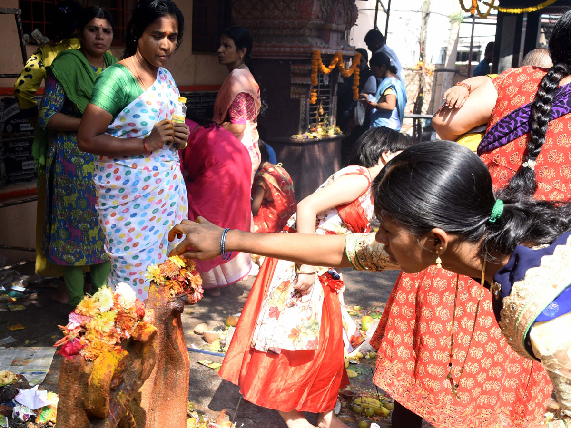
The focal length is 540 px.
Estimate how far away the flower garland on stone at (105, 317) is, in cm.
163.0
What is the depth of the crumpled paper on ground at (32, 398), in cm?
284.4
